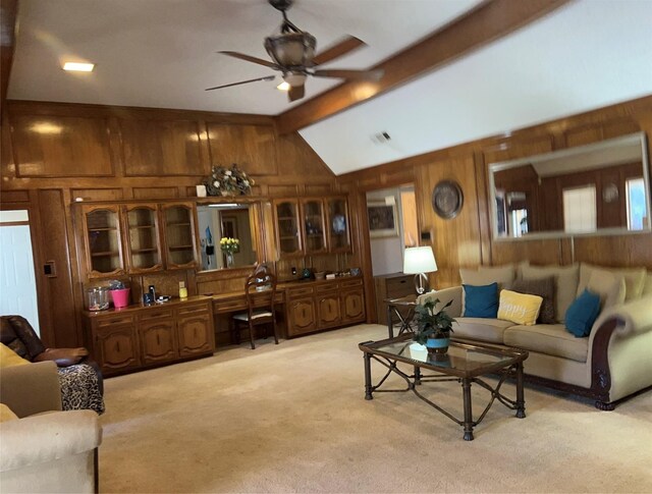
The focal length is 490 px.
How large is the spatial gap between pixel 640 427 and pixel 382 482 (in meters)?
1.75

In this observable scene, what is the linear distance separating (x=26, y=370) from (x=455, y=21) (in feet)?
13.2

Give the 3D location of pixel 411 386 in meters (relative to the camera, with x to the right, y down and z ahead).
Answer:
(0.64, 1.05, 3.67)

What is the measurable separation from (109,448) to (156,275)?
9.37ft

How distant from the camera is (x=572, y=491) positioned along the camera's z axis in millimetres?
2424

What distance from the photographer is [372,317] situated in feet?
23.7

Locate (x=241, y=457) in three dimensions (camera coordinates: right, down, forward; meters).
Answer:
(-0.54, 1.34, 3.09)

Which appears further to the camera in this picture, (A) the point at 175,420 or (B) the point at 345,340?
(B) the point at 345,340

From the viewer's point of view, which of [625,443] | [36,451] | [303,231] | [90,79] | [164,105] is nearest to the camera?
[36,451]

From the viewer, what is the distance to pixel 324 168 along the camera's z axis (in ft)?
24.2

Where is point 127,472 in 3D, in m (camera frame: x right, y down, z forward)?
(-1.23, 1.40, 3.02)

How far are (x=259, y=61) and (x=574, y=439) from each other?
3172 mm

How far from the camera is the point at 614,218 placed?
4270 mm

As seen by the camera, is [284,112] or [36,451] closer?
[36,451]

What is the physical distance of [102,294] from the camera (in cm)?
552

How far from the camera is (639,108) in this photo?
159 inches

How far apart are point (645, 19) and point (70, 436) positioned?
4.21 meters

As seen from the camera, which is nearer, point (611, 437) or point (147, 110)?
point (611, 437)

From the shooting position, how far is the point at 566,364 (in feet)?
11.9

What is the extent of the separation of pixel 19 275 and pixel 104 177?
55.1 inches

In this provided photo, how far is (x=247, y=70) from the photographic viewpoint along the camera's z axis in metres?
4.76

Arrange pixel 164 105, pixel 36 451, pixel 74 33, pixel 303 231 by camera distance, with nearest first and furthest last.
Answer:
pixel 36 451 < pixel 74 33 < pixel 164 105 < pixel 303 231

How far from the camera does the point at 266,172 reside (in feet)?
22.5
